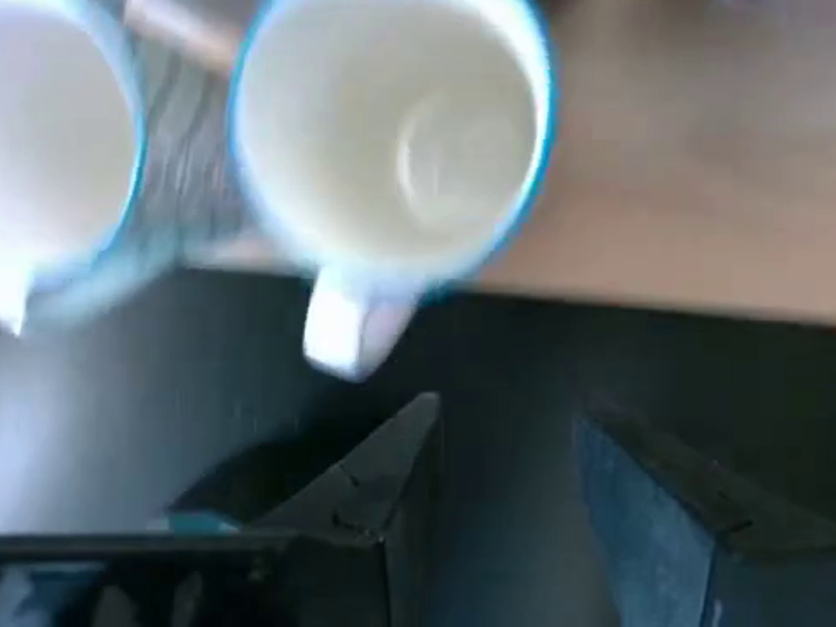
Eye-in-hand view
In its own frame, the gripper should go toward the blue-rimmed patterned mug at 63,119 by 14 cm to the left and 5 cm up.
Looking through the camera, the blue-rimmed patterned mug at 63,119 is about 18 cm away.
